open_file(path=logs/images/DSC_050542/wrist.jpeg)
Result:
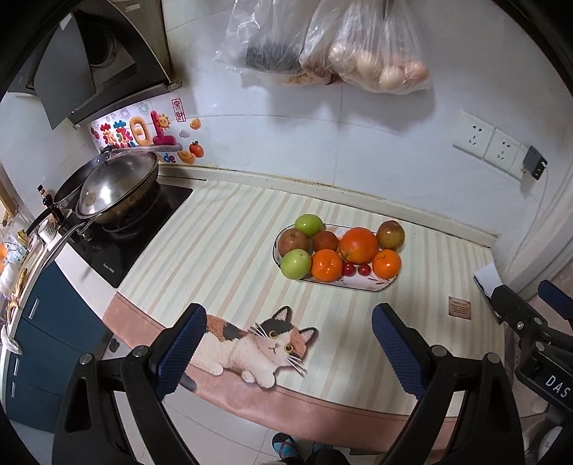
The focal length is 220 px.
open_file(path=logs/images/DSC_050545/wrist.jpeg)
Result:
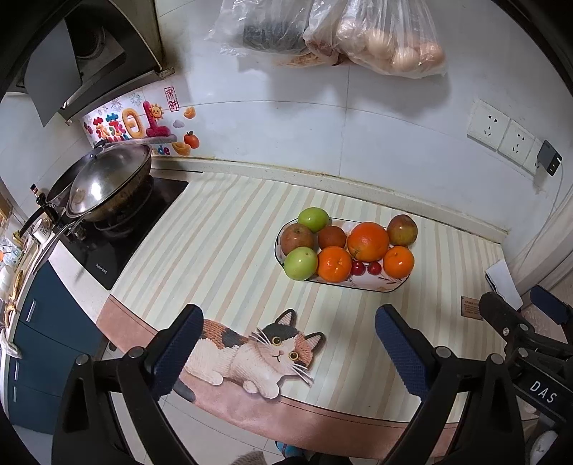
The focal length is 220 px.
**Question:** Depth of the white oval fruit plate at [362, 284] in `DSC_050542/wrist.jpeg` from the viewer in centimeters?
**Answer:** 43.1

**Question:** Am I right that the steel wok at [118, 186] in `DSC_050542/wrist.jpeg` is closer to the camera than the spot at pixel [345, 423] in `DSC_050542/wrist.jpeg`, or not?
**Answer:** No.

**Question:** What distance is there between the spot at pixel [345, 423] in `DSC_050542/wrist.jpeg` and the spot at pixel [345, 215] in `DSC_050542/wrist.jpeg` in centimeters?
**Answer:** 48.6

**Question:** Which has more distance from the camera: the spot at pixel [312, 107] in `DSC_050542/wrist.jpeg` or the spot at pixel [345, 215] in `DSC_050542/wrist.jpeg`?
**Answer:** spot at pixel [345, 215] in `DSC_050542/wrist.jpeg`

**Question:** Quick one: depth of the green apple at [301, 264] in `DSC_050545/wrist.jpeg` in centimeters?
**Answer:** 35.1

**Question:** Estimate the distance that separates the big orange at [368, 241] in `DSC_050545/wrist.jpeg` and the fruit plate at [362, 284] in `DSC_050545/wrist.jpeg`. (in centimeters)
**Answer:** 8.1

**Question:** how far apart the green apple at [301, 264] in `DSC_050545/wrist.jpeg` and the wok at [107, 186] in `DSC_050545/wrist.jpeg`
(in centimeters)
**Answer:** 50.1

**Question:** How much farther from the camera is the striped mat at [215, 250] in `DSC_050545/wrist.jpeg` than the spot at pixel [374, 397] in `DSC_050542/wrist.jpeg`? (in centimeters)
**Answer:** 17.2

